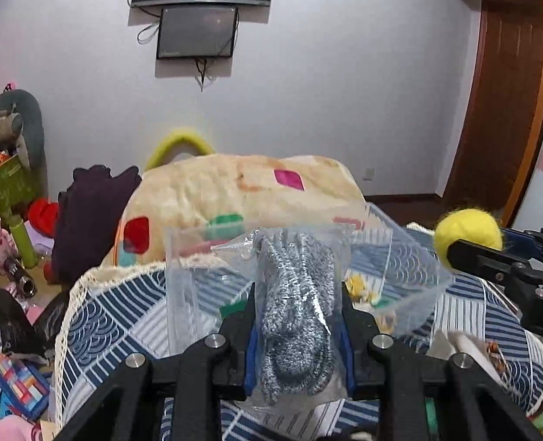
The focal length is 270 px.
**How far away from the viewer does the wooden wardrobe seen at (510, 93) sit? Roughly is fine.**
Relative to the camera, the wooden wardrobe seen at (510, 93) sits at a depth of 122 centimeters.

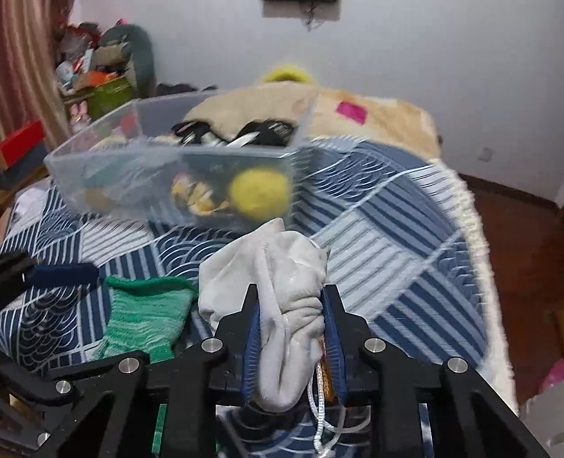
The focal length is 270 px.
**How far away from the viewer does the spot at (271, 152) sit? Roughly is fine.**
Relative to the camera, the spot at (271, 152) sits at a depth of 16 centimeters.

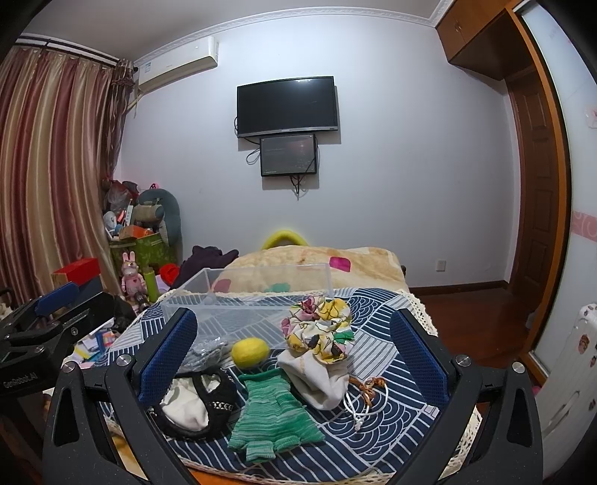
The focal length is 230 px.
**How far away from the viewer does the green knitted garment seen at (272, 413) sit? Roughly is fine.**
Relative to the camera, the green knitted garment seen at (272, 413) sits at a depth of 17 centimeters.

